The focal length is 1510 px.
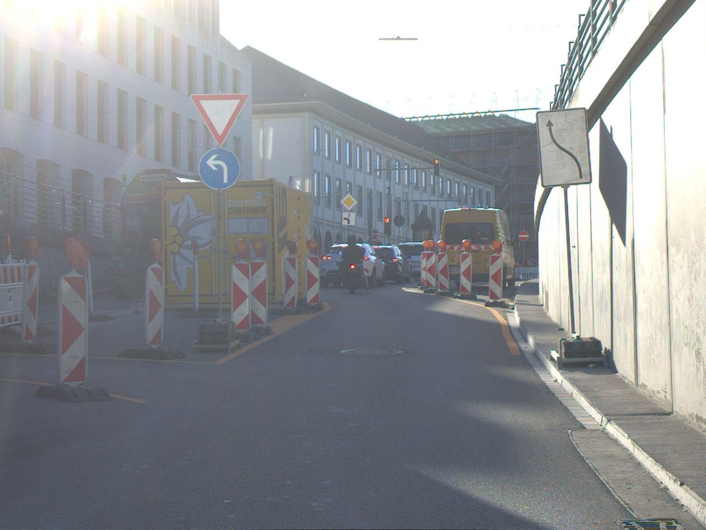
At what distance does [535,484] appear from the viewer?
967 centimetres

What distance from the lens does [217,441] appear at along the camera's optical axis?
11.4m

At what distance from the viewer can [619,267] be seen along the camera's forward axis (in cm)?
1696

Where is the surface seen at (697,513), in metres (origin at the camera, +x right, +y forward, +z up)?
(1.96, 8.61, -1.41)

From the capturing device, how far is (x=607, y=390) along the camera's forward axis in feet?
48.0

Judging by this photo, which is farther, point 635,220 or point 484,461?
point 635,220

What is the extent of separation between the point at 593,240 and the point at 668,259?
708cm

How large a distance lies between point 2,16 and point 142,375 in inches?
1493

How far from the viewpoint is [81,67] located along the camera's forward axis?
60.0 meters

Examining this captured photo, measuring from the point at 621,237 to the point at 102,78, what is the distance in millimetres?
47616

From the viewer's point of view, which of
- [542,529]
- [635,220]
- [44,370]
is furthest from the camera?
[44,370]

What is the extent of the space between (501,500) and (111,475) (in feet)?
8.37

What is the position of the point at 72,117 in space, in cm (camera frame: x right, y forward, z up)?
(-1108, 5980, 580)

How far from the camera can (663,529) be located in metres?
8.17

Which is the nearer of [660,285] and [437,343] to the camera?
[660,285]

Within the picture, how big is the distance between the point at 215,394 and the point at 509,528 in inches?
284

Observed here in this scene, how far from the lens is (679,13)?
1187 cm

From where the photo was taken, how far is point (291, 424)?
497 inches

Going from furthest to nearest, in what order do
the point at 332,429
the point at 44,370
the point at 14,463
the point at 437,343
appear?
the point at 437,343
the point at 44,370
the point at 332,429
the point at 14,463

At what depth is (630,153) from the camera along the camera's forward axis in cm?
1560

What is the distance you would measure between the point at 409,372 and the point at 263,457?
736 centimetres

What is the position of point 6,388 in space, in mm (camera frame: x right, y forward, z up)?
(-3550, 15522, -1251)
